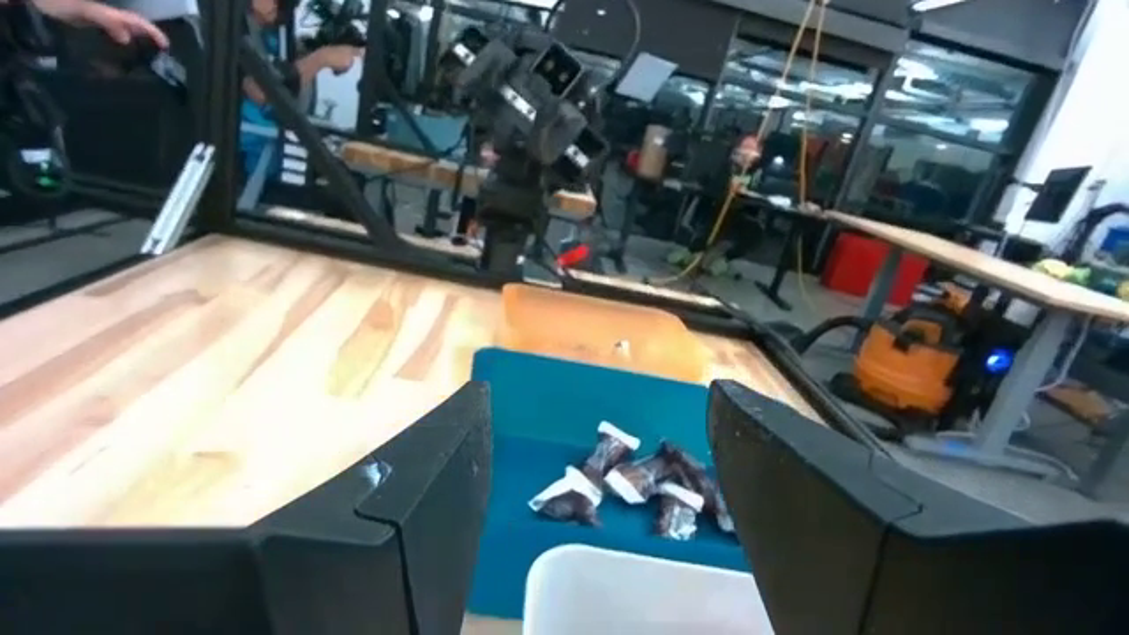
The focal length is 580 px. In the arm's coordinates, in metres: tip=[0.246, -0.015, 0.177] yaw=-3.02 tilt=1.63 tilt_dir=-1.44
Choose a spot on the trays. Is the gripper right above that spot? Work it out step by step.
Trays: at (547, 403)
Going straight down, the gripper lands: below the image
Offset right in the image ≈ 0.015 m
Offset up in the image ≈ 0.300 m
Image right, in the arm's axes = (cos(yaw), sin(yaw)) = (cos(-3.02), sin(-3.02)) = (-0.993, -0.121)
Image up, in the arm's axes = (-sin(yaw), cos(yaw)) = (0.121, -0.993)
Move = offset right × image right + offset up × image up = 0.015 × (-0.993, -0.121) + 0.300 × (0.121, -0.993) = (0.021, -0.300) m
Goal = tip + move = (0.246, -0.015) + (0.021, -0.300) = (0.267, -0.315) m
Length of the move = √(0.021² + (-0.300)²) = 0.301 m
Lined up (within 0.02 m)? 0.301 ≥ 0.02, so no
